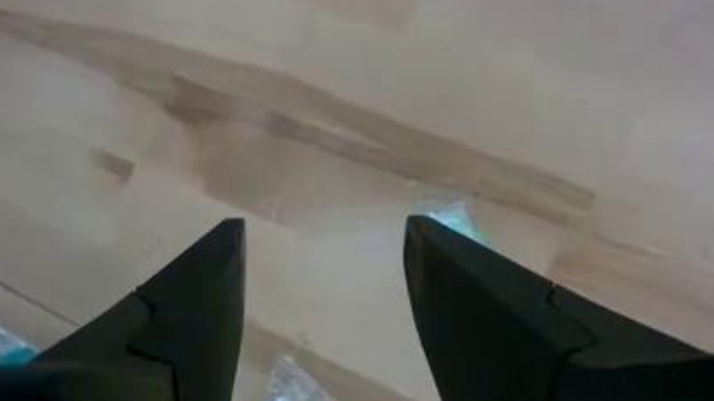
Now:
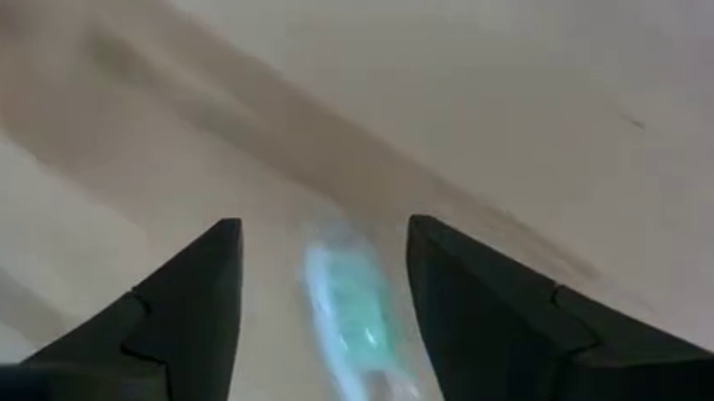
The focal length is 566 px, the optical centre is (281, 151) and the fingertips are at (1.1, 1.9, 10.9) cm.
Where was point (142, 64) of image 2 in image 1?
[304, 128]
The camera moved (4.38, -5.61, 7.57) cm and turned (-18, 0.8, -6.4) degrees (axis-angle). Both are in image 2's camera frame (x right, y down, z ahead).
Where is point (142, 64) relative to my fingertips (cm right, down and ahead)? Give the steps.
In image 1: (304, 128)
Lens distortion: small
Without the rotation = (304, 128) rotated by (18, -0.8, 6.4) degrees = (310, -56)
Disparity in x = 310 - 142 = 168 px
Pixels from centre = 310 - 281 = 29 px
Depth = (focal length * move right - pixels from centre * move ahead) / disparity = (566 * 4.38 - 29 * 7.57) / 168 = (2479.08 - 219.53) / 168 = 2259.55 / 168 = 13.4 cm
Right of the camera = (x - centre x) * depth / focal length = (142 - 281) * 13.4 / 566 = -3.3 cm
Down from the camera = (y - centre y) * depth / focal length = (64 - 151) * 13.4 / 566 = -2.1 cm
Offset = (right, down, depth) - fingertips = (-3.3, -2.1, 13.4) - (1.1, 1.9, 10.9) = (-4.4, -4.0, 2.5) cm
Would closing now pinch that exact spot? no
